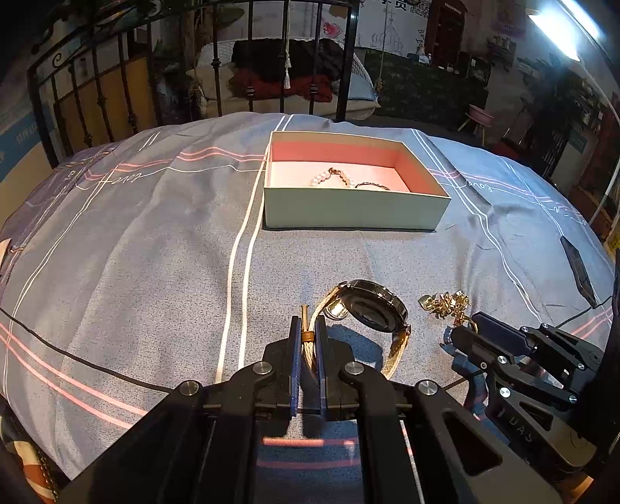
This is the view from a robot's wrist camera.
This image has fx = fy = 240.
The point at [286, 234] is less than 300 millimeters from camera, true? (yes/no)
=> yes
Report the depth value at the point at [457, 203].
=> roughly 297 millimeters
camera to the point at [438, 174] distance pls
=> roughly 352 millimeters
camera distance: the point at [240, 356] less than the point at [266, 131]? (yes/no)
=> yes
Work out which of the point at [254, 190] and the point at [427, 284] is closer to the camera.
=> the point at [427, 284]
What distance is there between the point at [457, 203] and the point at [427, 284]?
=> roughly 184 millimeters
